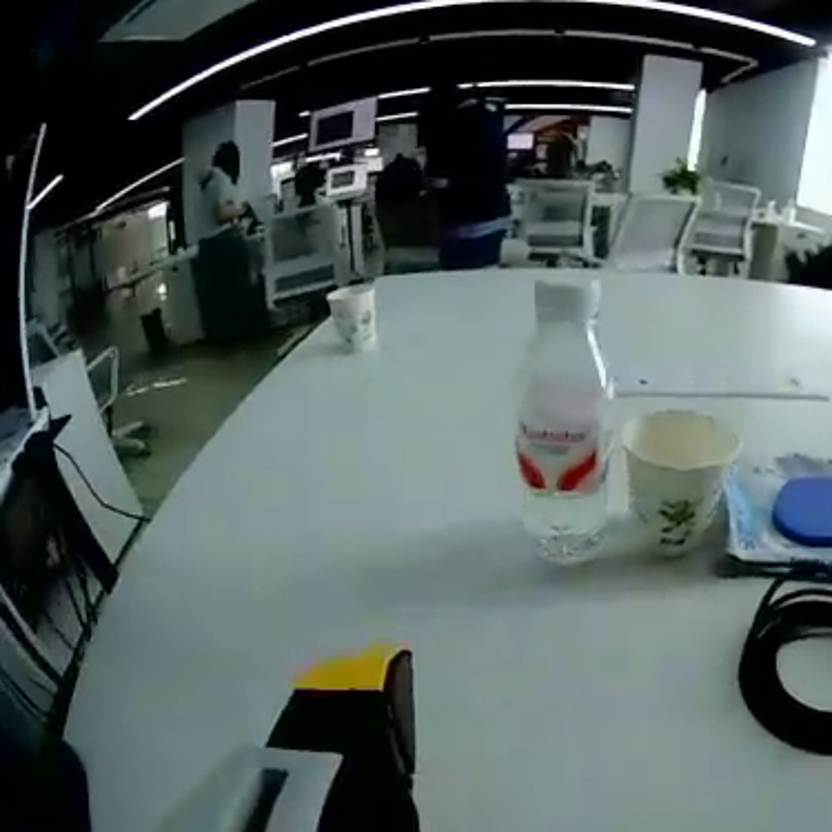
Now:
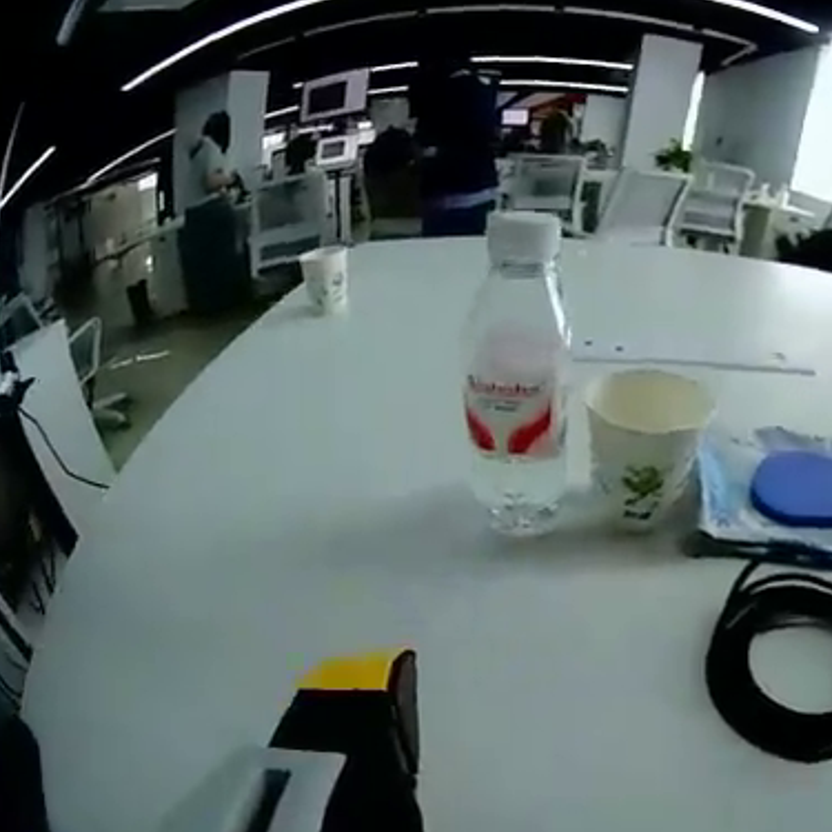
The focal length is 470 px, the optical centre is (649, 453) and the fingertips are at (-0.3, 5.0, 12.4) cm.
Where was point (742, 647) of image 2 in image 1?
[770, 656]
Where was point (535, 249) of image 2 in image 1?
[577, 310]
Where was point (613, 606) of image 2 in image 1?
[653, 625]
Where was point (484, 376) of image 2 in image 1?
[536, 423]
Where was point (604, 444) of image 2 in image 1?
[640, 480]
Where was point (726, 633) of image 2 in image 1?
[757, 642]
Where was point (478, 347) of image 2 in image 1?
[526, 395]
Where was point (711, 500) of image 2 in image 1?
[737, 526]
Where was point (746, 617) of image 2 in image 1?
[773, 629]
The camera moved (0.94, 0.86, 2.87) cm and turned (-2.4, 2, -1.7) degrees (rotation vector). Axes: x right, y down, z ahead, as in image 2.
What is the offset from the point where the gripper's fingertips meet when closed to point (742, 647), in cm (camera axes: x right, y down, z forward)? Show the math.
Match in image 1: (770, 656)
Lens distortion: too large to triangulate
Estimated depth ≈ 22.1 cm
Right of the camera ≈ 4.7 cm
Down from the camera ≈ 9.8 cm
From the fingertips = (right, down, depth) − fingertips = (4.7, 9.8, 22.1) − (-0.3, 5.0, 12.4) = (5.0, 4.8, 9.7) cm
If I closed now, would that point be between the fingertips? no
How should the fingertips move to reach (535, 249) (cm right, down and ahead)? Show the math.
Match in image 1: (577, 310)
Lens distortion: too large to triangulate
Estimated depth ≈ 18.5 cm
Right of the camera ≈ -4.9 cm
Down from the camera ≈ -8.8 cm
From the fingertips = (right, down, depth) − fingertips = (-4.9, -8.8, 18.5) − (-0.3, 5.0, 12.4) = (-4.6, -13.8, 6.1) cm
If I closed now, would that point be between the fingertips? no
